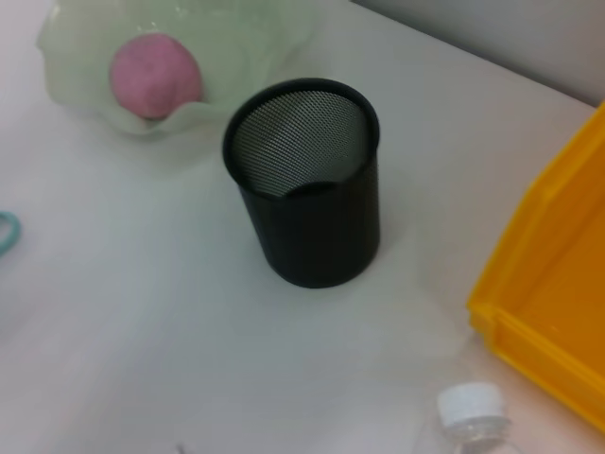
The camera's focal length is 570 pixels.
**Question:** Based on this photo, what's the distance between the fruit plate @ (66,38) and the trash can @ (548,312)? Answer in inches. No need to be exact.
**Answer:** 16

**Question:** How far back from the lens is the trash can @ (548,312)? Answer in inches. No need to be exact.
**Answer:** 13

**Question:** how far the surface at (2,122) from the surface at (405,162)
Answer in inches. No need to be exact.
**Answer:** 13

